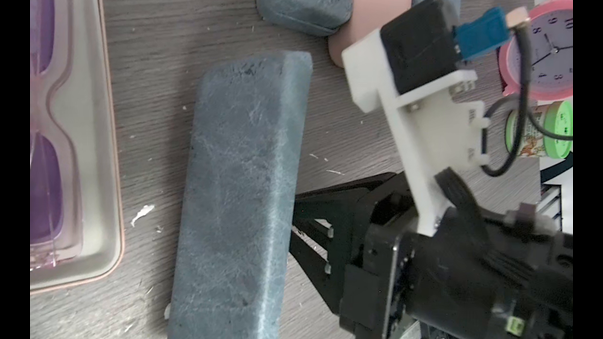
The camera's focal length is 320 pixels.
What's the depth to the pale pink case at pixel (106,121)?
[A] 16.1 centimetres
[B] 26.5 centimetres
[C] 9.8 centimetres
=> A
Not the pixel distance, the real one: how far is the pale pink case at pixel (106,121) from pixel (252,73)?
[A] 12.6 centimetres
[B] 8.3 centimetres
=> B
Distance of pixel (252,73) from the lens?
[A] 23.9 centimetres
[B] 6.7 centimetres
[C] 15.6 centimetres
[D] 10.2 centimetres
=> C
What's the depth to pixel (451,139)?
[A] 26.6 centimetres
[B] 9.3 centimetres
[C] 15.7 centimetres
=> C
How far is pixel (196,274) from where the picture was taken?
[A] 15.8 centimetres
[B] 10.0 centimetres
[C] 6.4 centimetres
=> A
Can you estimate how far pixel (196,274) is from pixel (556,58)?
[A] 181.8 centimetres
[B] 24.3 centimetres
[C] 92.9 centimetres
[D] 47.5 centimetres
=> D
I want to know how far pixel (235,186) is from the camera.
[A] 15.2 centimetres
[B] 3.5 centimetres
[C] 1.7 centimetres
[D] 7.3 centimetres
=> A
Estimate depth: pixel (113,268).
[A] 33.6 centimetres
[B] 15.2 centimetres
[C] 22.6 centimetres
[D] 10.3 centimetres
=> B
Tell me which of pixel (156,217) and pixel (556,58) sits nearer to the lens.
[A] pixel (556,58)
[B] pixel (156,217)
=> B
